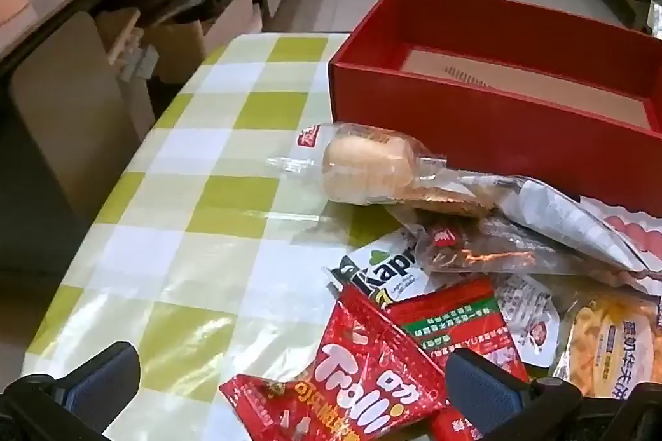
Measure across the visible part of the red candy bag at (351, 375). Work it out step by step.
True span ≈ 9.4 cm
Endpoints: (250, 437), (412, 339)
Span in the image = √((412 − 250)² + (437 − 339)²) = 189 px
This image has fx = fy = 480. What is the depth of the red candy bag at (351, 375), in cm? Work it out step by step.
Depth = focal length × true span ÷ span in the image = 480 × 9.4 ÷ 189 = 23.9 cm
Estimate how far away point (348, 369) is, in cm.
22.9
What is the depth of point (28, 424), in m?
0.073
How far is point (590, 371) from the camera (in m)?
0.199
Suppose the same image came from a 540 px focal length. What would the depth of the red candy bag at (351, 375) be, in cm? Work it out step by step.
Depth = focal length × true span ÷ span in the image = 540 × 9.4 ÷ 189 = 26.9 cm
